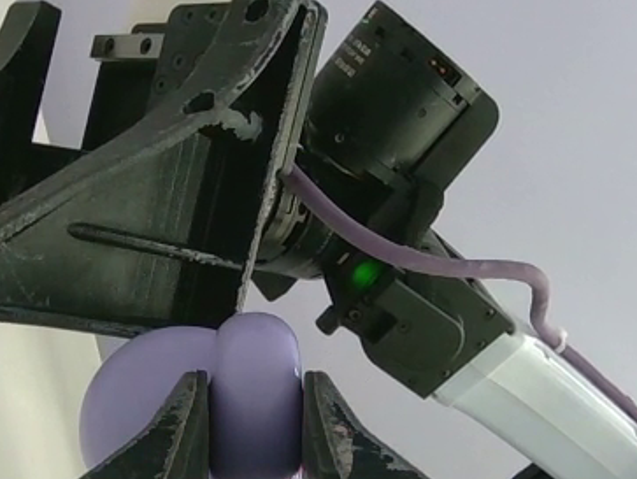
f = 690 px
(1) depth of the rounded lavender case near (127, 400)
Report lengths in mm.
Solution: The depth is 140 mm.
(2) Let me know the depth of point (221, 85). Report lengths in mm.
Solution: 178 mm, roughly.
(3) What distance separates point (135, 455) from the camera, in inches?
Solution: Around 3.6 in.
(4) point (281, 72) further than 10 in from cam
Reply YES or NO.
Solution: NO.
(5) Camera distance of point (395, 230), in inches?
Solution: Estimated at 11.9 in.
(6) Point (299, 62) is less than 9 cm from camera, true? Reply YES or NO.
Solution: NO.
